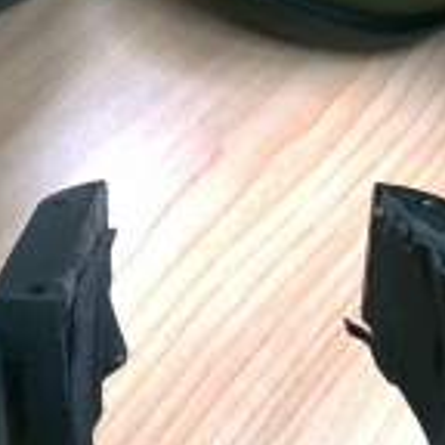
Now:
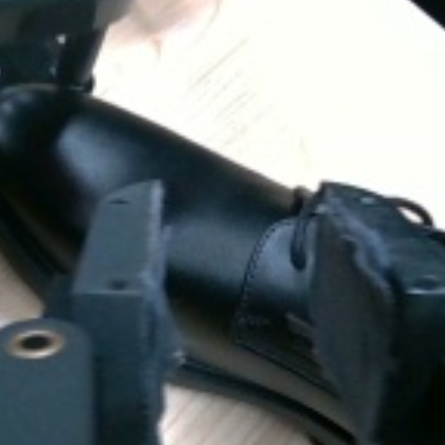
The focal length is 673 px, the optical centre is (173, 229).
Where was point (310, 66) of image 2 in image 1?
out of view
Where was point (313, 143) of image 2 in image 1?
out of view
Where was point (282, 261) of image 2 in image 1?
hidden
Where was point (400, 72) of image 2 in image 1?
out of view
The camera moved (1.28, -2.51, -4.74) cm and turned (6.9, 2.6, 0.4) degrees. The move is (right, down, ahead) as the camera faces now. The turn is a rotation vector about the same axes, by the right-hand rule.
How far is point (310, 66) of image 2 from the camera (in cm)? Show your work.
Match in image 1: out of view, so can't triangulate
Depth by eye ~ 40.9 cm
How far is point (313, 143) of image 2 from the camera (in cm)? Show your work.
Match in image 1: out of view, so can't triangulate
Depth by eye ~ 37.4 cm
